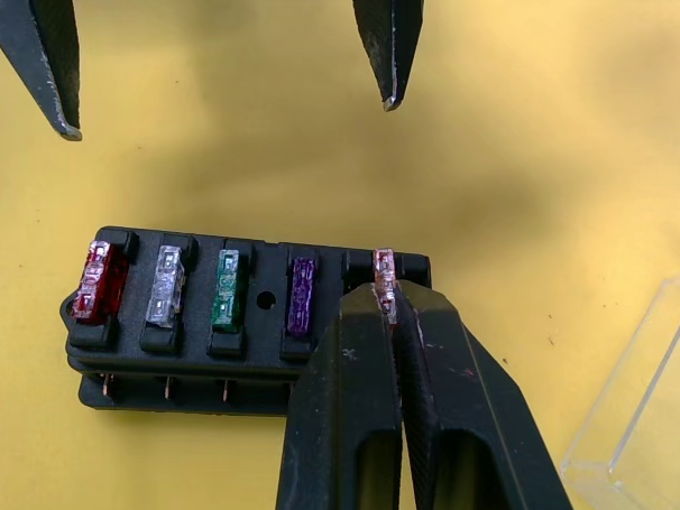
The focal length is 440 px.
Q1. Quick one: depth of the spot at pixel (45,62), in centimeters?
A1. 9.2 cm.

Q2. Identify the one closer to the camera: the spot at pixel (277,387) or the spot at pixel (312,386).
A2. The spot at pixel (312,386).

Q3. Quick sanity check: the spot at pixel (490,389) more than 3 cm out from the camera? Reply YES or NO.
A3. YES.

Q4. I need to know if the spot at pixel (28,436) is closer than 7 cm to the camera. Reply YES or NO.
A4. NO.

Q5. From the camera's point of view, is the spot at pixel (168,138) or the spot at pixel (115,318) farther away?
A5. The spot at pixel (168,138).

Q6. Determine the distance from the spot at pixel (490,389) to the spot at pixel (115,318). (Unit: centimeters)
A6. 9.0 cm.

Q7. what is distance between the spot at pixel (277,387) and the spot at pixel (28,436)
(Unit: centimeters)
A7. 6.9 cm.

